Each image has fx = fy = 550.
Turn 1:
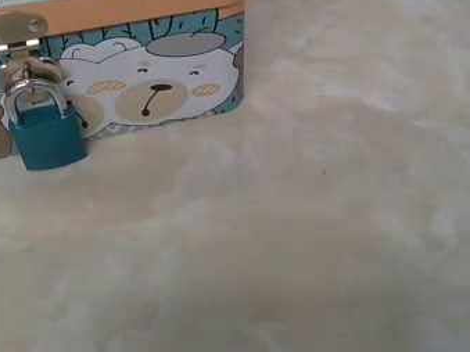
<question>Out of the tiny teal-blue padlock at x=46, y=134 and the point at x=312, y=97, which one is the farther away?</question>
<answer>point at x=312, y=97</answer>
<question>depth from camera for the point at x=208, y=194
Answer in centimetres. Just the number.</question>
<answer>21.3</answer>
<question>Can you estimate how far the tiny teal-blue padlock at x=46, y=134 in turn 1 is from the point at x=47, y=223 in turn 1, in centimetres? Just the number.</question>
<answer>3.3</answer>
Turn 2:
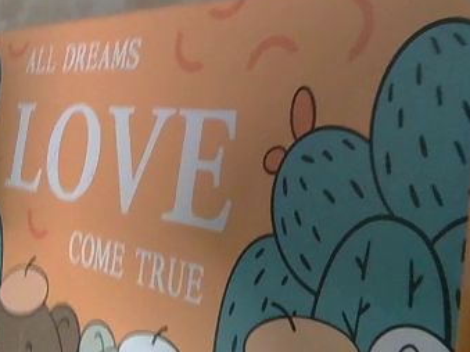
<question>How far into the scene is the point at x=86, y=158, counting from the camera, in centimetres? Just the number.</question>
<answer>13.6</answer>
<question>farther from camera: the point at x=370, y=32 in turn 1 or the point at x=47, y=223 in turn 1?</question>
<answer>point at x=370, y=32 in turn 1</answer>
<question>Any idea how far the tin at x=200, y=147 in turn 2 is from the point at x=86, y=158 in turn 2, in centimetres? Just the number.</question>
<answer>3.7</answer>
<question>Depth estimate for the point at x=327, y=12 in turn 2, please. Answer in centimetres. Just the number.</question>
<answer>9.9</answer>
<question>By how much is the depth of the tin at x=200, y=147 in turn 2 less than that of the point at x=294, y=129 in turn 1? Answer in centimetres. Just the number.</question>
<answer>12.1</answer>
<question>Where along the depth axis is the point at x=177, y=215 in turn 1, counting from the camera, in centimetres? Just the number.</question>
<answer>20.7</answer>
